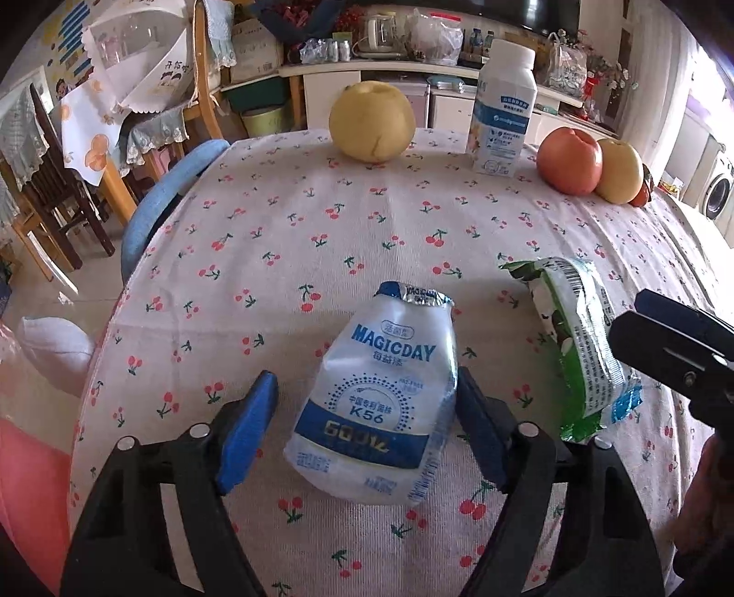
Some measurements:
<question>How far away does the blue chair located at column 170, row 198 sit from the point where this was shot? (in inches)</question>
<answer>8.8 inches</answer>
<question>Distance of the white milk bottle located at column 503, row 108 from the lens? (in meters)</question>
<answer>0.177 meters</answer>
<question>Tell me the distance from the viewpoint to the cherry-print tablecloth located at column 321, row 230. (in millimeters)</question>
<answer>186 millimeters</answer>
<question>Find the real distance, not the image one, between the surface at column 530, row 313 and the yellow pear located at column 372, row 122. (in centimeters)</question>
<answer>18.8 centimeters</answer>
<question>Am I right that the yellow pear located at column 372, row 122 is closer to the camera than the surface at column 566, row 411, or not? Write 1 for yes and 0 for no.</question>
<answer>0</answer>
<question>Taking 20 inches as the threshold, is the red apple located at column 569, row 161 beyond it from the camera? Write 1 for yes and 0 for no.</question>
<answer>0</answer>
